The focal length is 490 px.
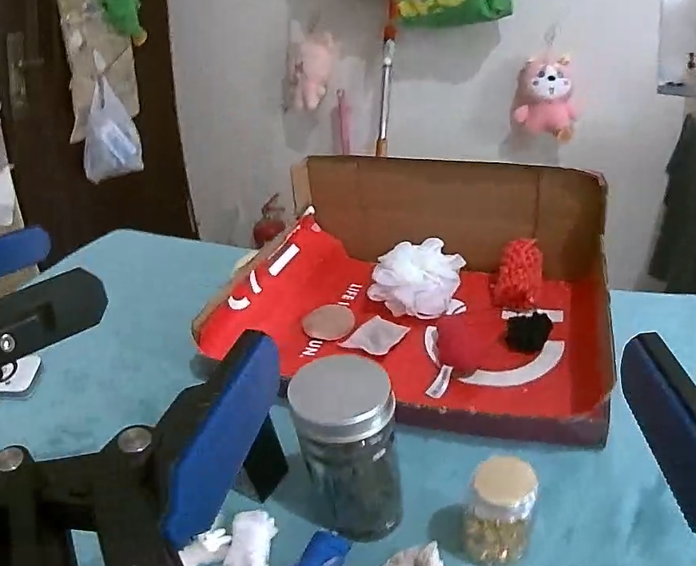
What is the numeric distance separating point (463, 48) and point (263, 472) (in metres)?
1.33

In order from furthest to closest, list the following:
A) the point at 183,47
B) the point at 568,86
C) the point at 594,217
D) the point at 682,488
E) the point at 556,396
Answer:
the point at 183,47
the point at 568,86
the point at 594,217
the point at 556,396
the point at 682,488

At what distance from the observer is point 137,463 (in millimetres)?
77

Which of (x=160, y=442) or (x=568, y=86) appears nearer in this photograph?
(x=160, y=442)

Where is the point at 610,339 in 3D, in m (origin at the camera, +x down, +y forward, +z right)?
(0.049, 0.336, 0.196)

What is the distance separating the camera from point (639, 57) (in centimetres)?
110.2

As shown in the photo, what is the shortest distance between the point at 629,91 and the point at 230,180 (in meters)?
1.48

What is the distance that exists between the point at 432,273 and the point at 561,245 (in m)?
0.16

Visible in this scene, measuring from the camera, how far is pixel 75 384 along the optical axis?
464mm

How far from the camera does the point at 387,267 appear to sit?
50.4 cm

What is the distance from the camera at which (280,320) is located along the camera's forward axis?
51.6 centimetres

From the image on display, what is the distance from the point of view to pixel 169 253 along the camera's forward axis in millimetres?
718

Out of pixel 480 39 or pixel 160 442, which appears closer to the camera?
pixel 160 442

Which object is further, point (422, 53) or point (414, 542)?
point (422, 53)

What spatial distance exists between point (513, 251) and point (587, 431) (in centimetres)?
23.9

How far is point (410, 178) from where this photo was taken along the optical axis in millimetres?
552

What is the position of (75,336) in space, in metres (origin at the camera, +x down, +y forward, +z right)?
(0.076, 0.540, -0.337)

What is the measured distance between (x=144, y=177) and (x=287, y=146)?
58.4 centimetres

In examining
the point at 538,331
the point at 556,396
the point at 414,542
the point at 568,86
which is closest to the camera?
the point at 414,542

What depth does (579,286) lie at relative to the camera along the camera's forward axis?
51.2 centimetres

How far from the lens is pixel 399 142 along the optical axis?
1541mm

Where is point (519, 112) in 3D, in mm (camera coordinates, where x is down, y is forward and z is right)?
(-479, 1271, 477)

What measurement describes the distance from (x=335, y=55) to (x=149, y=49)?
2.482 ft
